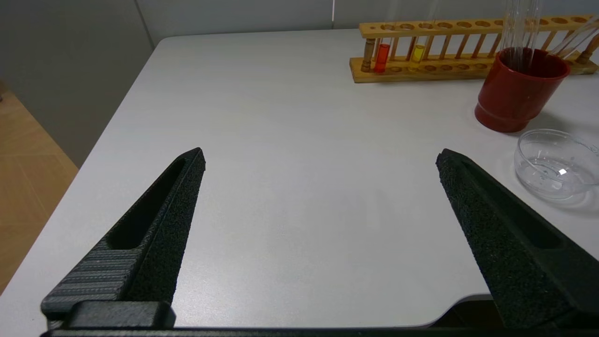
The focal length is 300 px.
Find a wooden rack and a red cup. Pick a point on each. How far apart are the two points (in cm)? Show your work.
Wooden rack: at (458, 66), depth ≈ 50.6 cm
Red cup: at (514, 95), depth ≈ 37.5 cm
Gap in the image plane ≈ 8.0 cm
Depth gap = 50.6 - 37.5 = 13.1 cm
Total distance = sqrt(gap in the image plane^2 + depth gap^2) = sqrt(8.0^2 + 13.1^2) = 15.3 cm
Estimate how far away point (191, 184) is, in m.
0.11
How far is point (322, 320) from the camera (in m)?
0.27
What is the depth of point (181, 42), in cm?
62.3
